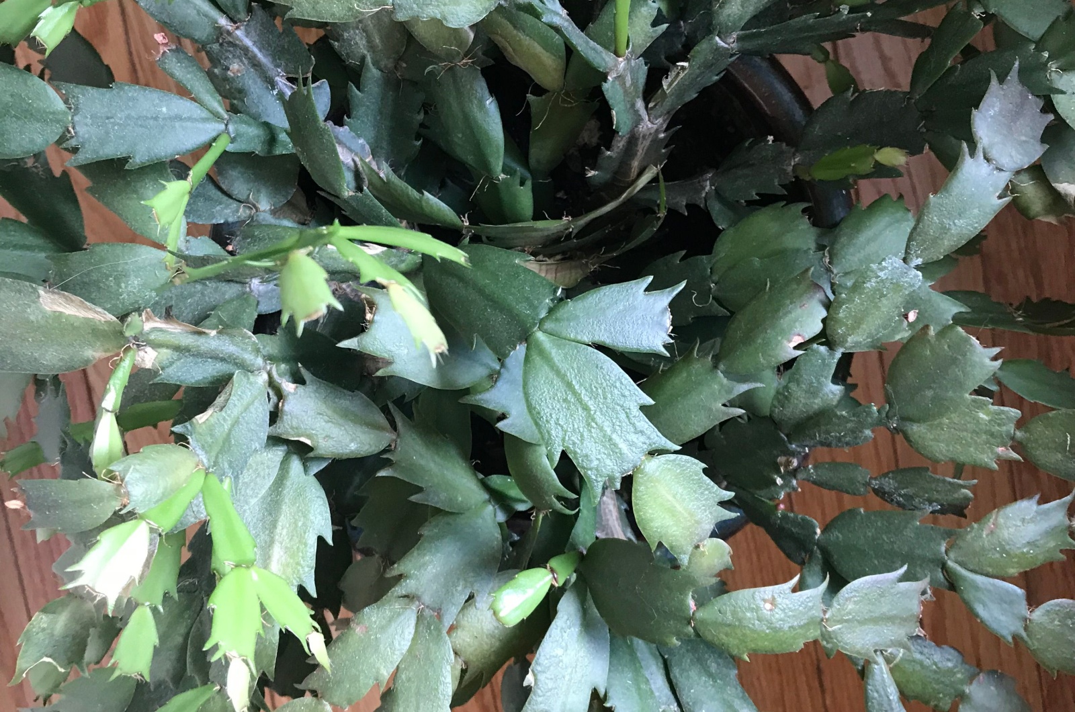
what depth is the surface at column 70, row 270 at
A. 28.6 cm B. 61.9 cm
A.
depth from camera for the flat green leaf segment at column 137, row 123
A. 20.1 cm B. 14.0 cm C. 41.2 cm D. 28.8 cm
D.
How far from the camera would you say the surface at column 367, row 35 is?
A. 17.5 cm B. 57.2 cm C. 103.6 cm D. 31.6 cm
D.
